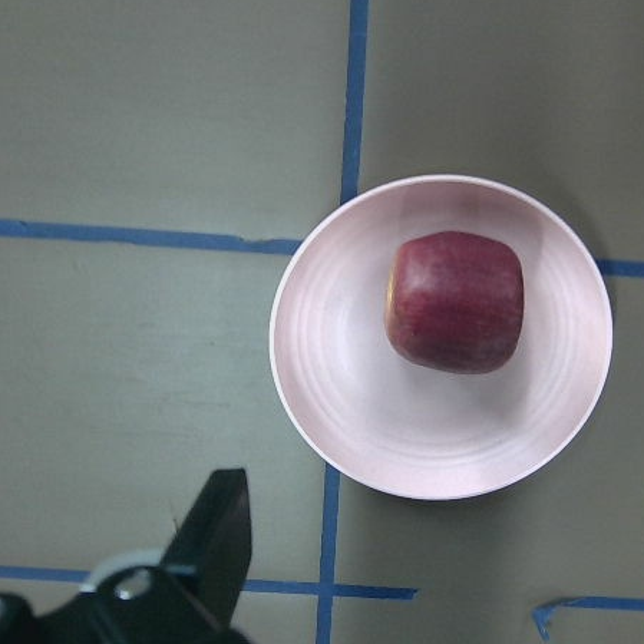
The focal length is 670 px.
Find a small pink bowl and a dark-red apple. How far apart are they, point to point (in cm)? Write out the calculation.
Small pink bowl: pixel (415, 432), depth ≈ 42.4 cm
Dark-red apple: pixel (453, 299), depth ≈ 32.2 cm
Difference across the image ≈ 8.2 cm
Depth difference = 42.4 - 32.2 = 10.2 cm
Straight-line distance = √(difference across the image² + depth difference²) = √(8.2² + 10.2²) = 13.1 cm
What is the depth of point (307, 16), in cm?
36.3
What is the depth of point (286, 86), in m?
0.37
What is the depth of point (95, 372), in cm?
41.6
